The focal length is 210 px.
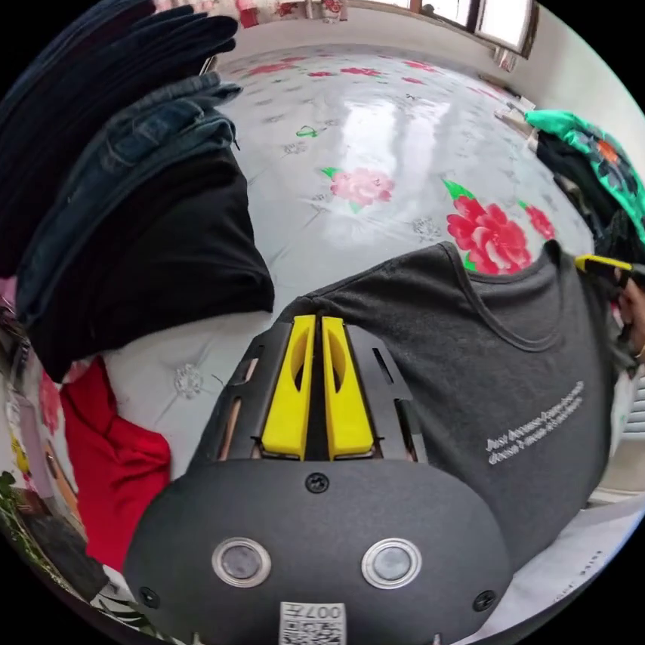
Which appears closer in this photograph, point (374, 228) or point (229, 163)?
point (229, 163)

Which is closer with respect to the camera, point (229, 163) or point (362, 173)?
point (229, 163)

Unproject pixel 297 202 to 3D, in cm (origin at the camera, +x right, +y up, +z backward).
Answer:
(-2.9, 14.2, -22.7)

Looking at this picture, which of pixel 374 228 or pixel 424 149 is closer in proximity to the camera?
pixel 374 228

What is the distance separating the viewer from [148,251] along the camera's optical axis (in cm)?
14.3

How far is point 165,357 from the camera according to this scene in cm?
18.1

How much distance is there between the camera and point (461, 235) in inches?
8.28

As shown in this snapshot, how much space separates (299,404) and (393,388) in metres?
0.04

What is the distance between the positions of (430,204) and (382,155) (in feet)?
0.38

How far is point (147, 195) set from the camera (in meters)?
0.13

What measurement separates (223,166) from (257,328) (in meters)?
0.16

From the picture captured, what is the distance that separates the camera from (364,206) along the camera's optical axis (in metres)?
0.22

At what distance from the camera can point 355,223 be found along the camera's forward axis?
216 mm

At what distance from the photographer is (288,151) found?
26.0 centimetres

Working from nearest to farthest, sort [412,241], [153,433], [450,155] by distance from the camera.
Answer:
1. [153,433]
2. [412,241]
3. [450,155]

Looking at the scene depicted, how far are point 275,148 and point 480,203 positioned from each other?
32.4 cm

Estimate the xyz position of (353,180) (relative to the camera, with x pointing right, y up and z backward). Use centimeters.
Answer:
(4.1, 18.1, -23.5)

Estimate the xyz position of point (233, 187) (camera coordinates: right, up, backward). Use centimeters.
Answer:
(-8.3, 12.4, -16.2)

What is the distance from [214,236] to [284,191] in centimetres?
12.9

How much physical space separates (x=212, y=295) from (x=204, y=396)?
92 mm

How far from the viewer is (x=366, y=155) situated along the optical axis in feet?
0.82

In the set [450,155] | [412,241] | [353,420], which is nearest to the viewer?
[353,420]

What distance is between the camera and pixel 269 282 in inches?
7.01
